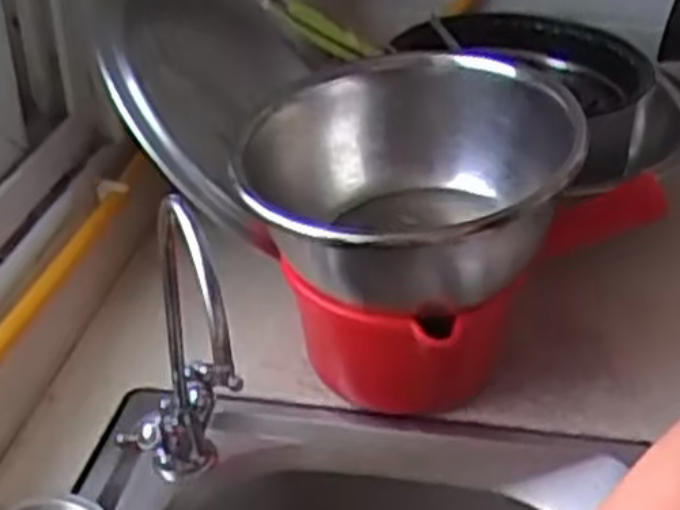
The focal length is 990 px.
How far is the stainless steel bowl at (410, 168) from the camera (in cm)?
71.0
